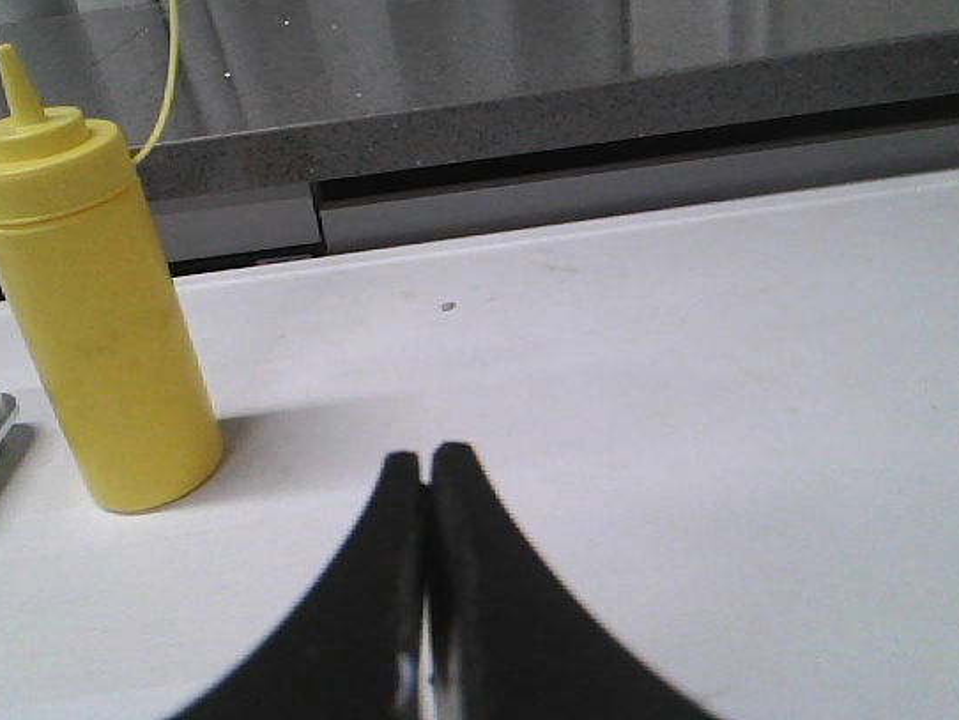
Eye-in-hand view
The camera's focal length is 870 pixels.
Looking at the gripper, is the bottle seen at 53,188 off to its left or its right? left
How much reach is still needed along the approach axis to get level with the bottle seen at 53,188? 0.20 meters
